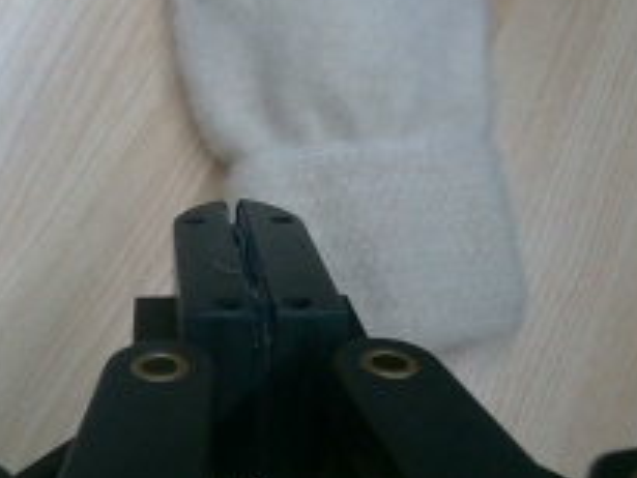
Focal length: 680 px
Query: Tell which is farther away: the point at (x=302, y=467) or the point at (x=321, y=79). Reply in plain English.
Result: Of the pair the point at (x=302, y=467) and the point at (x=321, y=79), the one farther out is the point at (x=321, y=79).
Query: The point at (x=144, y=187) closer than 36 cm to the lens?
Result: yes
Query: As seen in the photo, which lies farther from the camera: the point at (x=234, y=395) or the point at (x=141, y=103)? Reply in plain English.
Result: Of the point at (x=234, y=395) and the point at (x=141, y=103), the more distant from the viewpoint is the point at (x=141, y=103).
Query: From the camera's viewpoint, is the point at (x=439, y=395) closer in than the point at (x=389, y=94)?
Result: yes
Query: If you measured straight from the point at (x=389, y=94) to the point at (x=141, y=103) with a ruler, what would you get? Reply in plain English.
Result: Measured in 3D, the distance from the point at (x=389, y=94) to the point at (x=141, y=103) is 6.8 cm.
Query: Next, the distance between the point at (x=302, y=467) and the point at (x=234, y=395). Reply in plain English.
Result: The distance separating the point at (x=302, y=467) and the point at (x=234, y=395) is roughly 1.3 cm.
